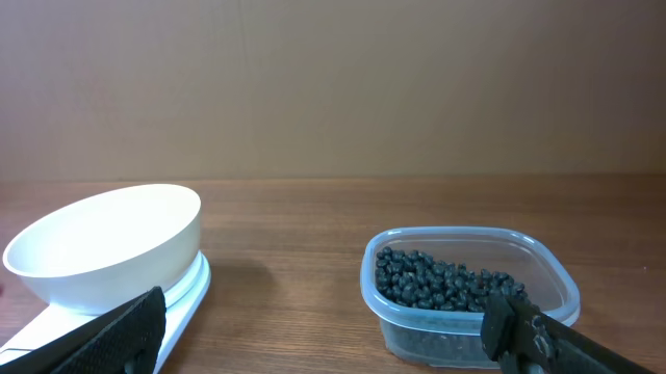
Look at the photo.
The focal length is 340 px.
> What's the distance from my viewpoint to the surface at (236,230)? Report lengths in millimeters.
492
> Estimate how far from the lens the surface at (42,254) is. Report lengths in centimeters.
32.5
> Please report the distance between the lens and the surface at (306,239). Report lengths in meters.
0.457
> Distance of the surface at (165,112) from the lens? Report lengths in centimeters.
63.1
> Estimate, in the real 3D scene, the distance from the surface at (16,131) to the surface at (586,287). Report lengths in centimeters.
99.9
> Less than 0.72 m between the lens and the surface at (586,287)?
yes
